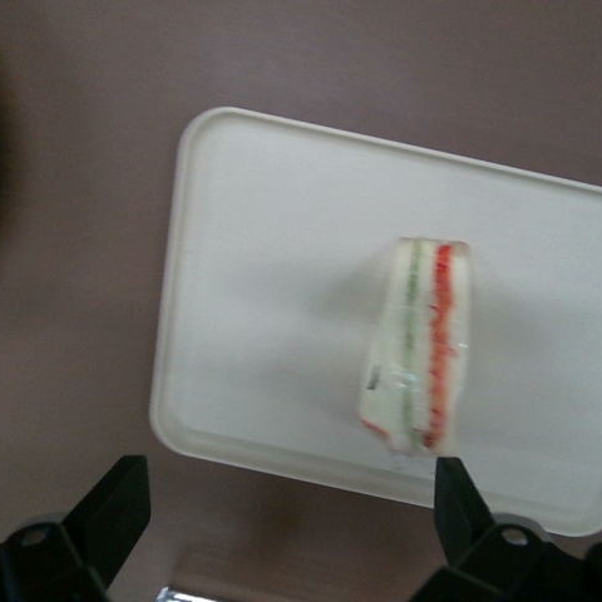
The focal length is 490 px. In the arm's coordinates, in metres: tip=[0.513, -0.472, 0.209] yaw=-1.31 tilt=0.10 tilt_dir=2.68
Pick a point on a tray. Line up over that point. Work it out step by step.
Tray: pixel (267, 277)
Going straight down, the gripper lands at: (332, 312)
Gap right in the image ≈ -0.047 m
Gap up in the image ≈ 0.026 m
Image right, in the arm's axes = (cos(yaw), sin(yaw)) = (cos(-1.31), sin(-1.31)) = (0.258, -0.966)
Image up, in the arm's axes = (-sin(yaw), cos(yaw)) = (0.966, 0.258)
Move = gap right × image right + gap up × image up = -0.047 × (0.258, -0.966) + 0.026 × (0.966, 0.258) = (0.013, 0.052) m
Goal = tip + move = (0.513, -0.472) + (0.013, 0.052) = (0.526, -0.420) m
Length of the move = √(0.013² + 0.052²) = 0.054 m
Lined up before moving (within 0.02 m)? 0.054 ≥ 0.02, so no
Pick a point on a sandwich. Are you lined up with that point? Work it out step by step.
Sandwich: pixel (419, 345)
Going straight down, the gripper lands at: (332, 312)
Gap right in the image ≈ 0.055 m
Gap up in the image ≈ 0.001 m
Image right, in the arm's axes = (cos(yaw), sin(yaw)) = (cos(-1.31), sin(-1.31)) = (0.258, -0.966)
Image up, in the arm's axes = (-sin(yaw), cos(yaw)) = (0.966, 0.258)
Move = gap right × image right + gap up × image up = 0.055 × (0.258, -0.966) + 0.001 × (0.966, 0.258) = (0.015, -0.053) m
Goal = tip + move = (0.513, -0.472) + (0.015, -0.053) = (0.528, -0.525) m
Length of the move = √(0.015² + (-0.053)²) = 0.055 m
Lined up (within 0.02 m)? 0.055 ≥ 0.02, so no
